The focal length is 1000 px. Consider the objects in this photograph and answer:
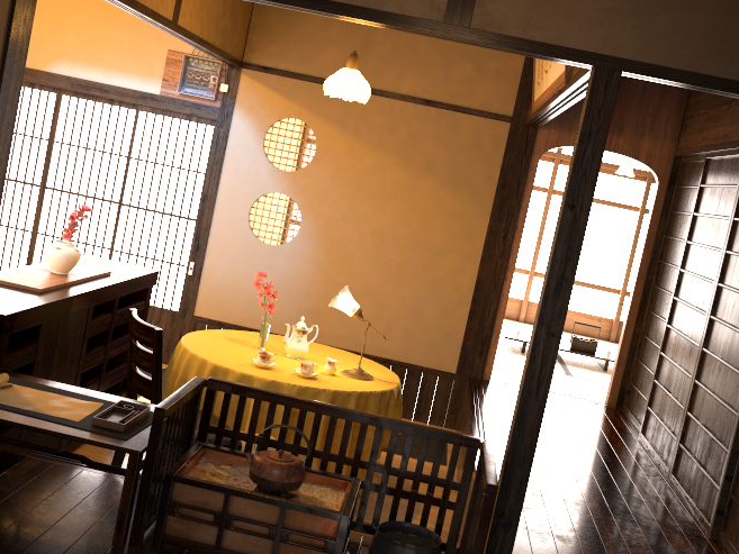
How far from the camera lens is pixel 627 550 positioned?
178 inches

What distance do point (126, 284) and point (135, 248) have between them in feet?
13.9

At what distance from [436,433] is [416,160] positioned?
162 inches

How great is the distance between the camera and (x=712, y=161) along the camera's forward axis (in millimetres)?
6505

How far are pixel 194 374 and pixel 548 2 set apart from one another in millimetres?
2818

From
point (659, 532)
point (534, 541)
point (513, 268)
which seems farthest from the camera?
point (513, 268)

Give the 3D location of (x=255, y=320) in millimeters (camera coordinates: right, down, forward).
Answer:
(-907, 349, 7964)

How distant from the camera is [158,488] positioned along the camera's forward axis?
362cm

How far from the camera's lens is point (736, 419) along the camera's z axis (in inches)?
194

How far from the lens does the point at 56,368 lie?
4969 millimetres

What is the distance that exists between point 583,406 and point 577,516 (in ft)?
9.32

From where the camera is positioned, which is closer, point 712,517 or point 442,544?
point 442,544

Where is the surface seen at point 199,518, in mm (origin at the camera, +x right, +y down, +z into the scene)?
(-579, 824, 3416)

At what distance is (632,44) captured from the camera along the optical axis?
3767 mm

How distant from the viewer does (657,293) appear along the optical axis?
24.6 ft

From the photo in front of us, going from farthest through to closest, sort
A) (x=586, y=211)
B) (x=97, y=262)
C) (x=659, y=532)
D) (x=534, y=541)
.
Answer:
(x=97, y=262) > (x=659, y=532) > (x=534, y=541) > (x=586, y=211)

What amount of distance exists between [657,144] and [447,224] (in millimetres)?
1705

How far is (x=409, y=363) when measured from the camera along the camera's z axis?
310 inches

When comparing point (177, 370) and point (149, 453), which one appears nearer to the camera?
point (149, 453)

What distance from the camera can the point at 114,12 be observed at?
7830mm

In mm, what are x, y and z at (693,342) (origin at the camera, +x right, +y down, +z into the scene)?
(1940, 390, 5991)

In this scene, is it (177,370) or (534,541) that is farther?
(177,370)

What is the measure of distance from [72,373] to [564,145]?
13.7ft
